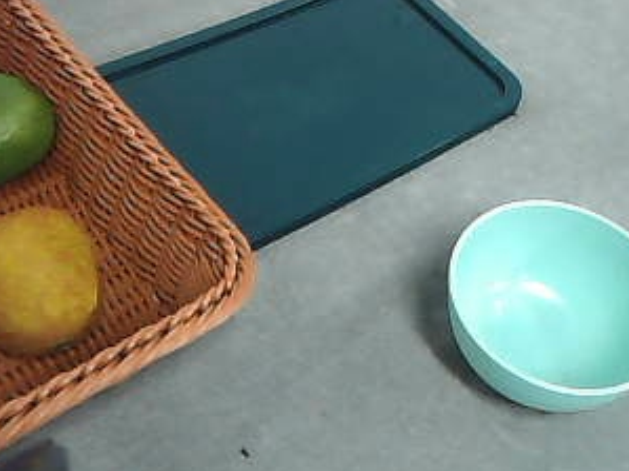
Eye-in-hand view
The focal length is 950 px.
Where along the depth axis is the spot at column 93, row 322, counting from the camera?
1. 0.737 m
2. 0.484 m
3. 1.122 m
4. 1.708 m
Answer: 2. 0.484 m
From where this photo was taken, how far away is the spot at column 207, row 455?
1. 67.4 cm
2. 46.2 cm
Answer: 2. 46.2 cm
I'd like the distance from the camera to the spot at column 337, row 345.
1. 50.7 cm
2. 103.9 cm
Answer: 1. 50.7 cm
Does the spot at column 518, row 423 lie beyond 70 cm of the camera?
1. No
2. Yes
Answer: 1. No
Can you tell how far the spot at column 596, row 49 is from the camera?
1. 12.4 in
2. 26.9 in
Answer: 2. 26.9 in
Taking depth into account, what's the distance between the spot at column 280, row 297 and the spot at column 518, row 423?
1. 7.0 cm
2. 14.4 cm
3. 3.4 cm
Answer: 2. 14.4 cm
